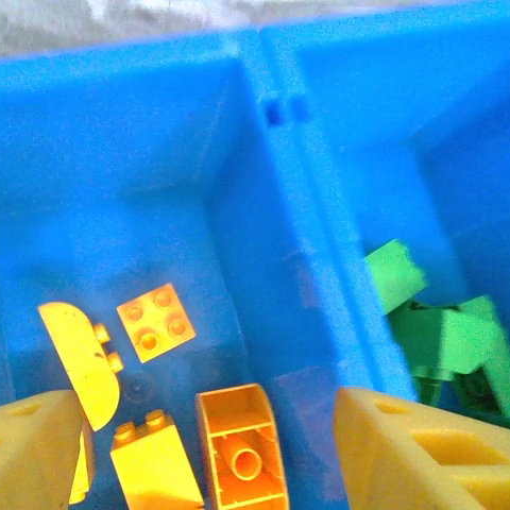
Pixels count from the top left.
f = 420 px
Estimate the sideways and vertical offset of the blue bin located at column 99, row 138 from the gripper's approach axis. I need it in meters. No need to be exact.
0.05 m left and 0.04 m up.
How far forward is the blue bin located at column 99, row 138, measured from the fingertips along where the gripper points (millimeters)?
About 114 mm.
